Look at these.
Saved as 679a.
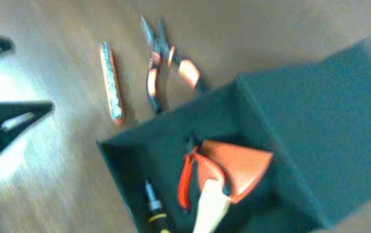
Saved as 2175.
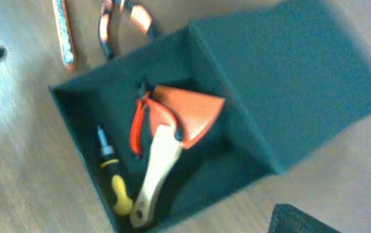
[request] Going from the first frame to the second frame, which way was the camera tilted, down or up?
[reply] Down.
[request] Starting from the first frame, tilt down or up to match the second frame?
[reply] Down.
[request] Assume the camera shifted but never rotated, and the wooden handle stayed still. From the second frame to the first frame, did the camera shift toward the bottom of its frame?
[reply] No.
